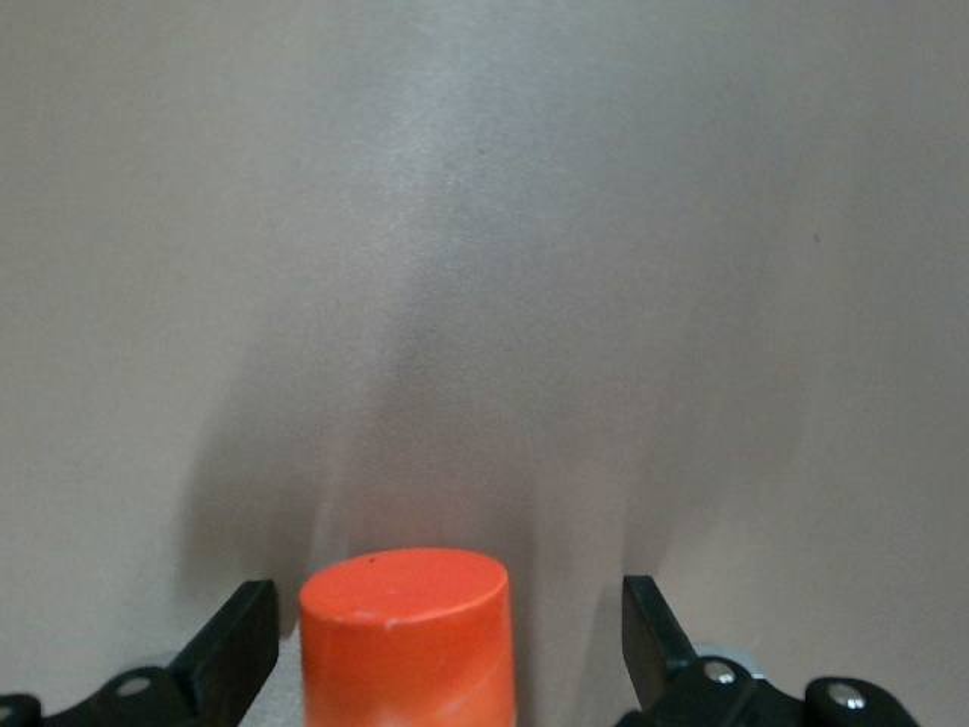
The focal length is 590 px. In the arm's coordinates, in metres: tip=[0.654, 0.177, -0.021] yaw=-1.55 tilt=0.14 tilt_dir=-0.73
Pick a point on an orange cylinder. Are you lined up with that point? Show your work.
Orange cylinder: pixel (406, 638)
Going straight down, the gripper lands at: (452, 592)
Gap right in the image ~ -0.010 m
Gap up in the image ~ 0.009 m, after correcting for the viewing angle (in raw pixels, the point is below the landing spot)
Image right, in the arm's axes = (cos(yaw), sin(yaw)) = (cos(-1.55), sin(-1.55)) = (0.021, -1.000)
Image up, in the arm's axes = (-sin(yaw), cos(yaw)) = (1.000, 0.021)
Move = gap right * image right + gap up * image up = -0.010 * (0.021, -1.000) + 0.009 * (1.000, 0.021) = (0.009, 0.010) m
New position = tip + move = (0.654, 0.177) + (0.009, 0.010) = (0.663, 0.187) m
Distance to move = sqrt(0.009**2 + 0.010**2) = 0.013 m
Lined up (within 0.02 m)? 0.013 < 0.02, so yes
